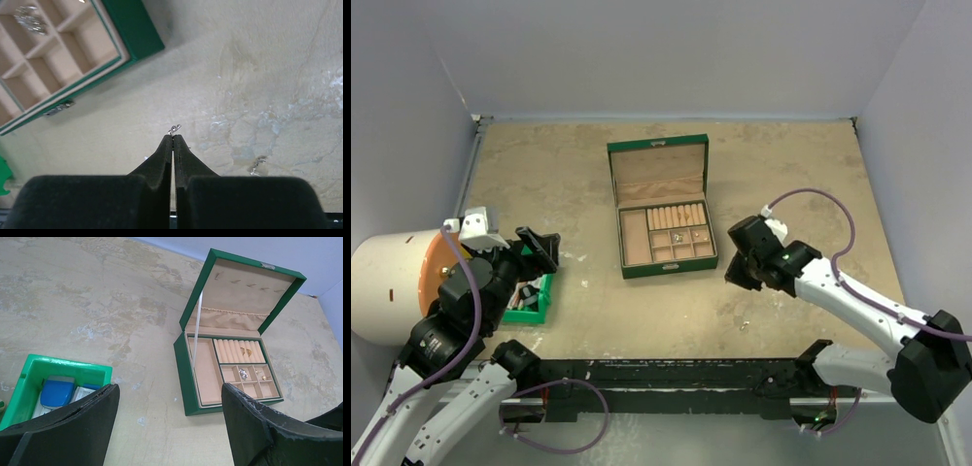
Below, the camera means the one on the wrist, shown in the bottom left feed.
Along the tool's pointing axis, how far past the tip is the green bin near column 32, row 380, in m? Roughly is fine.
0.09
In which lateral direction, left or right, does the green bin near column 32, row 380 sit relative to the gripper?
left
